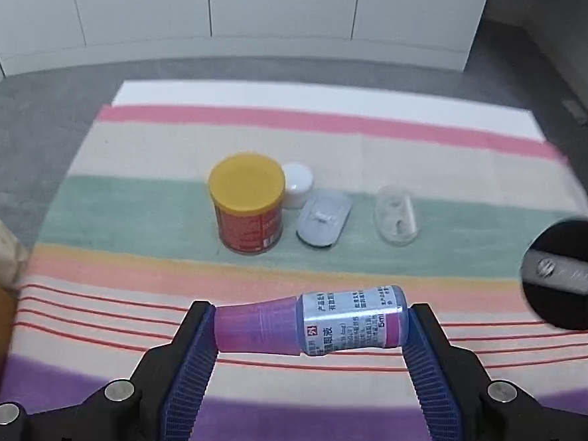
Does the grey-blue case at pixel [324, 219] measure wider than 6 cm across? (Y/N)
N.
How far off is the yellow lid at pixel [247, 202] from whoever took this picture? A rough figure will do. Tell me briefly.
Estimated at 28 cm.
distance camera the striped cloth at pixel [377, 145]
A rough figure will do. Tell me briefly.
Looks like 42 cm.
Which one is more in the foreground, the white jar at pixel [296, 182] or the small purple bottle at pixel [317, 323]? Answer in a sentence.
The small purple bottle is nearer.
